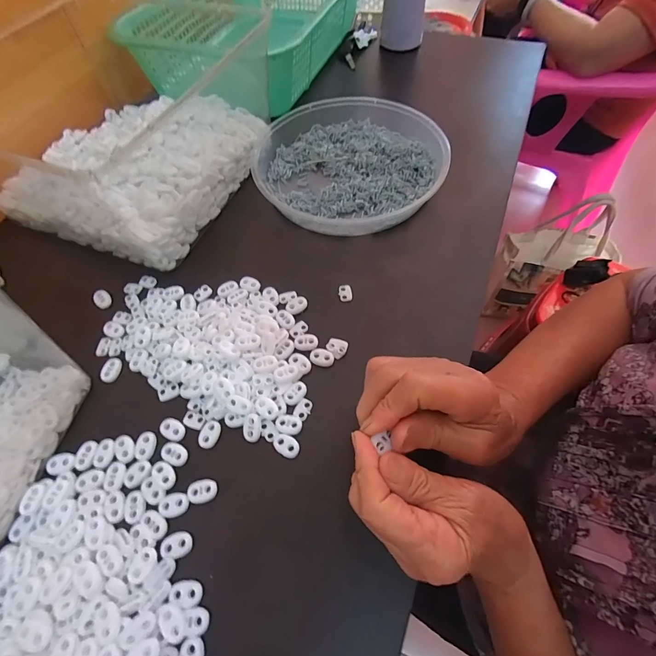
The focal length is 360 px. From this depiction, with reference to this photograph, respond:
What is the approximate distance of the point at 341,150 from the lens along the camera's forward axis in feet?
1.577

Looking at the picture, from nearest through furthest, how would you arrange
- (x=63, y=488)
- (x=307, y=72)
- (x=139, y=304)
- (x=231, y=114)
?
(x=63, y=488) → (x=139, y=304) → (x=231, y=114) → (x=307, y=72)

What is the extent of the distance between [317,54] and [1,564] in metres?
0.707

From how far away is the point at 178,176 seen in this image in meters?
0.404

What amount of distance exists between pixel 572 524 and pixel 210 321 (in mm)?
333

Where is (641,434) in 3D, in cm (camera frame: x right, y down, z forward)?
(20.1, 6.8, 22.9)

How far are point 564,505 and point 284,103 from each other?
0.585 meters

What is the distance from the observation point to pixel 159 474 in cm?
28.9

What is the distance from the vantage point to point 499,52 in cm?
61.2

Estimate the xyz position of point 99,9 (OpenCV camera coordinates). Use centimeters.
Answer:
(-31.9, -44.4, 49.9)

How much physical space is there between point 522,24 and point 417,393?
1114mm

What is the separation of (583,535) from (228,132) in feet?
1.729

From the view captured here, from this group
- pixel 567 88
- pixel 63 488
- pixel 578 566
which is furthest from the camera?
pixel 567 88

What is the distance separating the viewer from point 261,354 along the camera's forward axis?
12.94 inches

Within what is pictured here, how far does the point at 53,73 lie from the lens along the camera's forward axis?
0.541 metres

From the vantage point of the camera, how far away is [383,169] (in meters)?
0.460

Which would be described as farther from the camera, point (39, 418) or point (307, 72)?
point (307, 72)

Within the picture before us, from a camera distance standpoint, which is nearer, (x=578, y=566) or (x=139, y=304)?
(x=578, y=566)

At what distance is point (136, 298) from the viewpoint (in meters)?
0.387

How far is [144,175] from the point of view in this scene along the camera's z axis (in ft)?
1.358

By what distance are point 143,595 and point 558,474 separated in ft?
1.004

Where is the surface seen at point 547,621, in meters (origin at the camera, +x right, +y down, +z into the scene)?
(0.133, 0.178, 0.217)

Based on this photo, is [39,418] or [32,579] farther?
[39,418]
